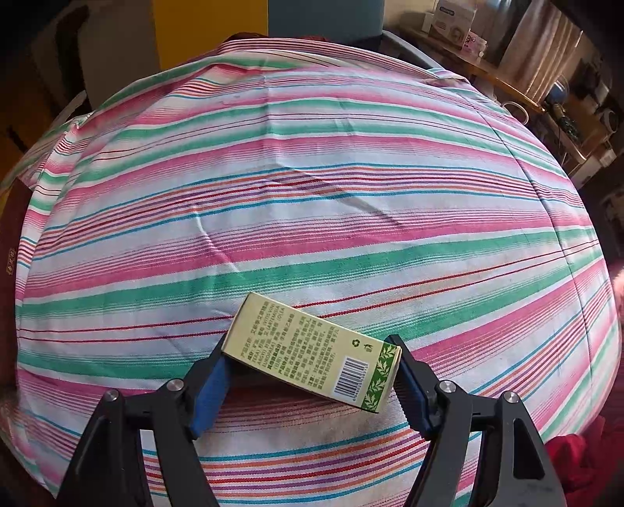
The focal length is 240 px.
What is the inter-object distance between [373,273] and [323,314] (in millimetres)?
40

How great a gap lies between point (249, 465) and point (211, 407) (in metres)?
0.052

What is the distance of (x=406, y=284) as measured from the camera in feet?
0.453

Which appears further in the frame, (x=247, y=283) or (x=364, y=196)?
(x=364, y=196)

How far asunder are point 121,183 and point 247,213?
0.450 feet

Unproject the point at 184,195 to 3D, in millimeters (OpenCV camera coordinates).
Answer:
(-94, -57, 154)

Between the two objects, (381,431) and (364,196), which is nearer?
(381,431)

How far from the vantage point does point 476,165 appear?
19.2cm

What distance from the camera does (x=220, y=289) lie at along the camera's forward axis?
0.429ft

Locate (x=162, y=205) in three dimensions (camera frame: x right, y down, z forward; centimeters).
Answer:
(-11.1, -5.1, 15.0)

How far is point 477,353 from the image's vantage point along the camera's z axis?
122 millimetres

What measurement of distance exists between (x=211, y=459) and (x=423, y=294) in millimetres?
157

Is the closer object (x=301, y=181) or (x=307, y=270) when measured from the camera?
(x=307, y=270)

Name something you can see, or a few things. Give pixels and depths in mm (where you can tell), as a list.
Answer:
- pale green box (312, 347): 94 mm
- striped cloth (312, 195): 160 mm
- cluttered shelf (507, 70)

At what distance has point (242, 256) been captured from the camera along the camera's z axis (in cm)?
13.9

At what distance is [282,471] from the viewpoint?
9.4cm

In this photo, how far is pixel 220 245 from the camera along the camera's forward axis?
14.1 cm

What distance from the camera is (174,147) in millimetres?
174
